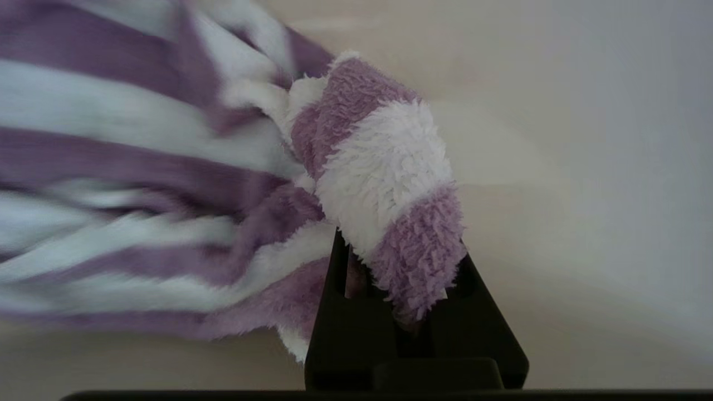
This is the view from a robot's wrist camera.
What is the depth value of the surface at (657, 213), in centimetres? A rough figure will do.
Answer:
approx. 17 cm
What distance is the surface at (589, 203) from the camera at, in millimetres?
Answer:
approx. 184 mm
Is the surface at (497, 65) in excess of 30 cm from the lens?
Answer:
no
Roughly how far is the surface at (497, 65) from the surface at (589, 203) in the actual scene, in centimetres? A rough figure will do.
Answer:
approx. 9 cm
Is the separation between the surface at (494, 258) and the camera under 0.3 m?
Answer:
yes
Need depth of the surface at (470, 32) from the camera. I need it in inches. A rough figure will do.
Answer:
approx. 8 in
